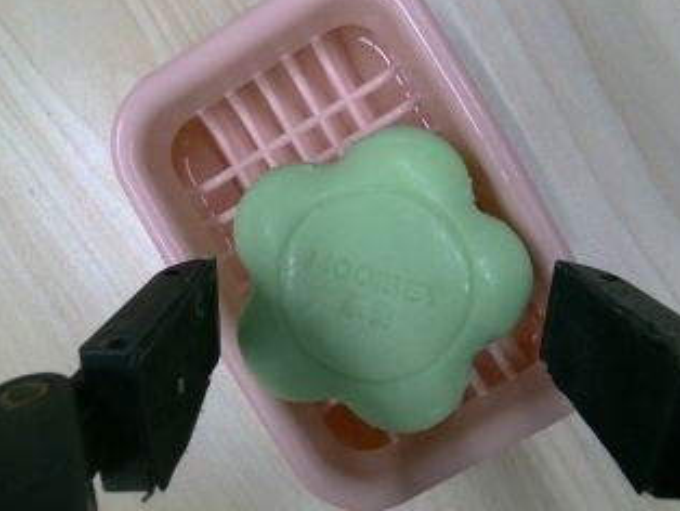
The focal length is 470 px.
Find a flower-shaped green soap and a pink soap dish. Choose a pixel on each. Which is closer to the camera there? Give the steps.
Flower-shaped green soap: pixel (388, 269), depth ≈ 9.3 cm
Pink soap dish: pixel (334, 66), depth ≈ 12.9 cm
Comparison: 9.3 < 12.9
Closer: flower-shaped green soap
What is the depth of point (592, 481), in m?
0.143
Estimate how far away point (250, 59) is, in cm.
11.6
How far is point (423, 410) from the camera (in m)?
0.096
